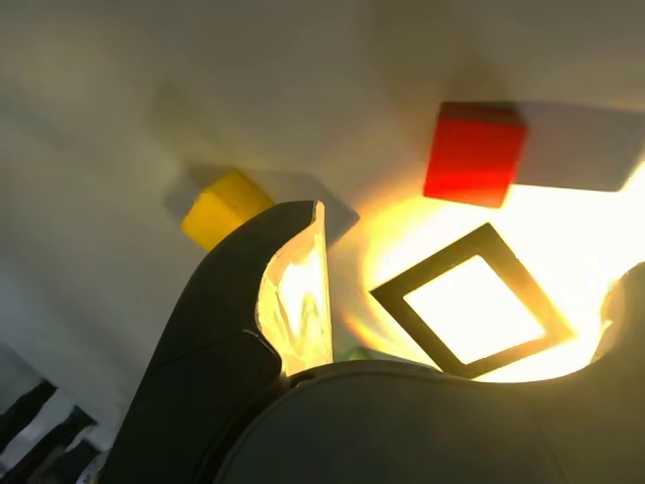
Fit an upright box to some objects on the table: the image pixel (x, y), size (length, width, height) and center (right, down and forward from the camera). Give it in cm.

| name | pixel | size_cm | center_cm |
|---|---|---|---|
| red cube | [477, 148] | [4.1, 4.0, 3.6] | [7.8, -4.6, 20.2] |

